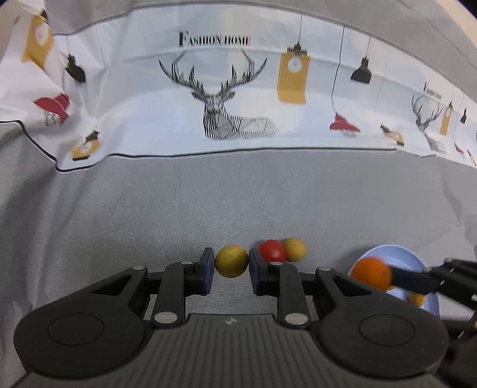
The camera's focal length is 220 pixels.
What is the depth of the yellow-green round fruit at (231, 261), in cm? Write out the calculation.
Physical size ≈ 2.3 cm
Endpoints: (229, 278), (234, 244)
Size in pixels = √((234 - 229)² + (278 - 244)²) = 34 px
Distance from the camera = focal length · physical size / size in pixels = 220 · 2.3 / 34 = 14.9 cm
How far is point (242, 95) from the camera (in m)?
0.380
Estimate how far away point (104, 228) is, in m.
0.232
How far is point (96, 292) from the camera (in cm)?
6.9
